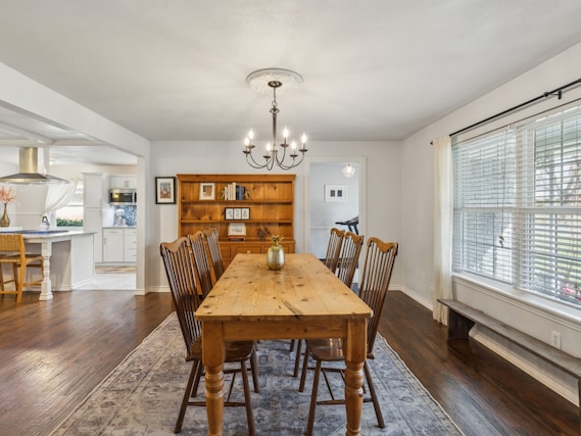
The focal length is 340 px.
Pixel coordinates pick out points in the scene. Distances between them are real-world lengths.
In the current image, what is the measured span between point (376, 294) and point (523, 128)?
1967mm

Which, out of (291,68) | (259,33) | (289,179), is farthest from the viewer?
(289,179)

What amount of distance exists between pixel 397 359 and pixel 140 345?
7.44 feet

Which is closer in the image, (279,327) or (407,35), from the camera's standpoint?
(279,327)

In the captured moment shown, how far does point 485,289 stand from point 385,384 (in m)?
1.48

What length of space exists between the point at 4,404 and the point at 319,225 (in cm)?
661

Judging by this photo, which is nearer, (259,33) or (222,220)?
(259,33)

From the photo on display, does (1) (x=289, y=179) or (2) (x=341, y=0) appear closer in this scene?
(2) (x=341, y=0)

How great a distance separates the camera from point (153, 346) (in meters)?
3.05

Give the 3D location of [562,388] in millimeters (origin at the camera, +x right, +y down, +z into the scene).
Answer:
(1826, 1149, 2379)

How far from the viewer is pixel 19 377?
2.47 meters

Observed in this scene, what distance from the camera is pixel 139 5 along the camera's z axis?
1.81 metres

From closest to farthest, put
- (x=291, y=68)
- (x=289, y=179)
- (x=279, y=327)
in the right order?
1. (x=279, y=327)
2. (x=291, y=68)
3. (x=289, y=179)

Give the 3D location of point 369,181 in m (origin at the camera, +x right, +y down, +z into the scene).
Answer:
(1.23, -0.58, 5.42)

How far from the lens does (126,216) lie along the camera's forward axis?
797 centimetres

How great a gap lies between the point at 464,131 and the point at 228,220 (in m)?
3.34

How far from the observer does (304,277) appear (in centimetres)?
252

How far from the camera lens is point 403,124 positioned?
4379mm

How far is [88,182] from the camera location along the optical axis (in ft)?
24.7

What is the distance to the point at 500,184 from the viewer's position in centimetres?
322

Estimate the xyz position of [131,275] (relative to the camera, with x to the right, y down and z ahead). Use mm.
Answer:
(-3127, 1120, 6567)

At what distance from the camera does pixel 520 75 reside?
2.83 meters

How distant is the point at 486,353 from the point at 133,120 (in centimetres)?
446
